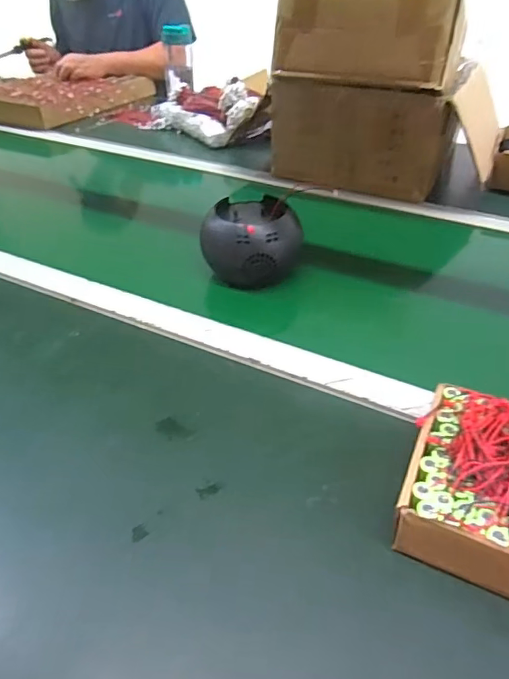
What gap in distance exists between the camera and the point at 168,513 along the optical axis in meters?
0.400

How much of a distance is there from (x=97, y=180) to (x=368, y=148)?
3.712ft

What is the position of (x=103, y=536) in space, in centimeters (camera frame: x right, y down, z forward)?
(-11.2, 14.6, 38.5)

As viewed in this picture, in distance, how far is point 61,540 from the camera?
1.264 ft

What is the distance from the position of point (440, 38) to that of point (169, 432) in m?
0.666

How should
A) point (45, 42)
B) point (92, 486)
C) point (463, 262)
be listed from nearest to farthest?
point (92, 486) < point (463, 262) < point (45, 42)

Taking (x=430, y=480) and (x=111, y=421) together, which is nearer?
(x=430, y=480)

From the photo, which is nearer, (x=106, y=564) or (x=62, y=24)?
(x=106, y=564)

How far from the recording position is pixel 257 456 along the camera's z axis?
435mm

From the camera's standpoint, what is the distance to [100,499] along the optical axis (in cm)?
40.8

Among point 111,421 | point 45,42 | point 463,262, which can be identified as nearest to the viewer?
point 111,421

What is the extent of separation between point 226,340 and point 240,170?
61.1 cm

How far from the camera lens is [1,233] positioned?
1.551 m

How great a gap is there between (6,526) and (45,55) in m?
1.482

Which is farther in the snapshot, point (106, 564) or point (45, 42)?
point (45, 42)

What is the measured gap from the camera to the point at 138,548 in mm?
377

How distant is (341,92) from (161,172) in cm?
106.6

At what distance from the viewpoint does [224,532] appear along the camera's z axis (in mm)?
383

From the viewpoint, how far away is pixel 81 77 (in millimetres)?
1344

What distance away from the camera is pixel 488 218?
79.4cm

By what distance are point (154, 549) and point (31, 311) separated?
348 mm

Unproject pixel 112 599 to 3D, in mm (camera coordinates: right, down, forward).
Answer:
(-96, 177, 353)

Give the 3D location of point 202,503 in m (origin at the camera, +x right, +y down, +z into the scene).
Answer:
(-0.041, 0.130, 0.404)
